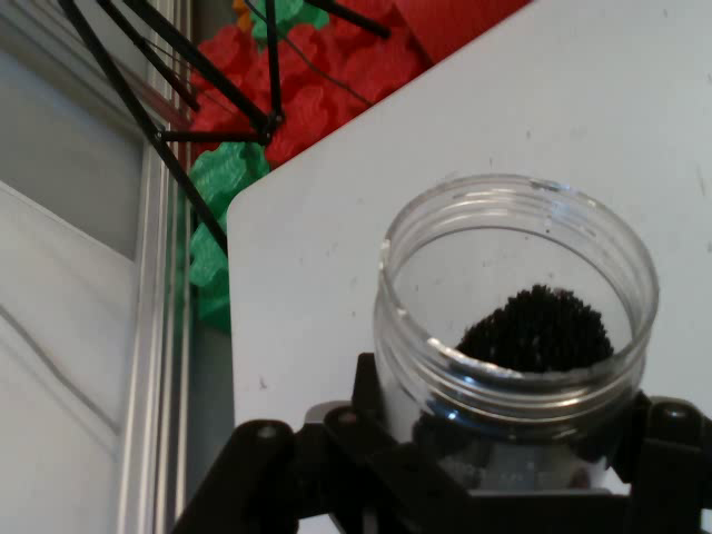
How far from the camera would you say the spot at x=17, y=86 is, in m?
=> 0.991 metres
From where this photo was taken, how far away is the point located at x=334, y=278, in m?
=> 0.735 metres
camera to the point located at x=164, y=142 distance pls
In m, please.
=> 0.856 metres
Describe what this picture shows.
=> A black gripper is at an open, clear jar with a dark, spiky clump inside, above a white tabletop, with red and green material and black rods in the background.
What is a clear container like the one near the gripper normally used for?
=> It is normally used for storing small items or loose material.
What's the depth of the spot at x=174, y=365 in this frame, in m?
=> 0.877 metres
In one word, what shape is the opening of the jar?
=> Round
